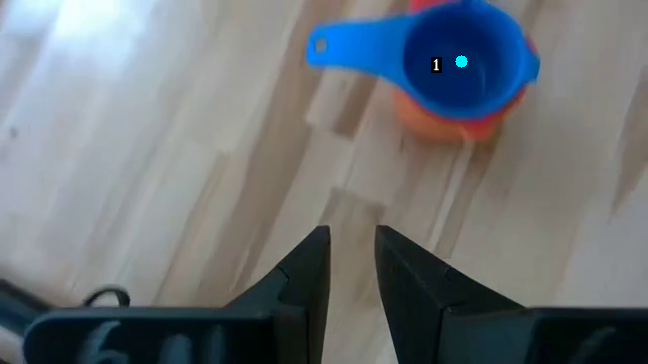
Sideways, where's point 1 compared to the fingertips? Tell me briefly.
The left-right offset of point 1 with respect to the end effector is 8.8 cm right.
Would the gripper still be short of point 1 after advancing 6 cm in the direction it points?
Yes
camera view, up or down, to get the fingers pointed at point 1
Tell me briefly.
To point right at point 1, the image-frame shift for the gripper is up.
